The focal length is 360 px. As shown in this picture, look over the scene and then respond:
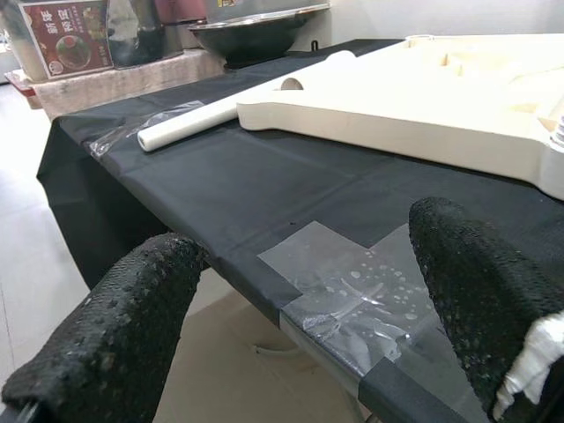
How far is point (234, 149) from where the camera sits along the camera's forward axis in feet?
1.343

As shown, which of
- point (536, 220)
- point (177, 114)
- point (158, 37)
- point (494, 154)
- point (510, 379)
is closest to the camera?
point (510, 379)

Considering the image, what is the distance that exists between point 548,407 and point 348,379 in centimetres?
11.9

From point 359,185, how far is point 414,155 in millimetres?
72

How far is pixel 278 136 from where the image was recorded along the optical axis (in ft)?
1.406

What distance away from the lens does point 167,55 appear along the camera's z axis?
1.173 metres

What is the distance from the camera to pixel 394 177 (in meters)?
0.310

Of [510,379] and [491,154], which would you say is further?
[491,154]

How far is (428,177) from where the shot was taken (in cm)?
30.3

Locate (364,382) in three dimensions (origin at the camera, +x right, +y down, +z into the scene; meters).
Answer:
(0.037, 0.080, 0.157)

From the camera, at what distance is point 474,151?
295 mm

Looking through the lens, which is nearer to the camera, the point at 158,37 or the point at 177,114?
the point at 177,114

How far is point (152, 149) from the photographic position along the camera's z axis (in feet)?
1.416

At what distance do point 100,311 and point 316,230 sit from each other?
20.4 cm

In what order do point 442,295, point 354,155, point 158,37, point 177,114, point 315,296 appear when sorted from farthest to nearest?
point 158,37, point 177,114, point 354,155, point 315,296, point 442,295

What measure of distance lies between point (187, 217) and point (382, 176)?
0.571 ft

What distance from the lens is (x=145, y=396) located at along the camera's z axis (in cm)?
6.9

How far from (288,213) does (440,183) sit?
5.07 inches

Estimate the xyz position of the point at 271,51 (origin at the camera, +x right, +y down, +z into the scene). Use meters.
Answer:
(-0.027, -0.441, 1.017)

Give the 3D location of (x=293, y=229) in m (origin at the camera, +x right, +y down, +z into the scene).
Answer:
(0.009, 0.018, 0.263)

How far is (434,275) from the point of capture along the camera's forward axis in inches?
3.50

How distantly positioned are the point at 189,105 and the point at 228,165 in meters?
0.204

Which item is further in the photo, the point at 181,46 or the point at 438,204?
the point at 181,46
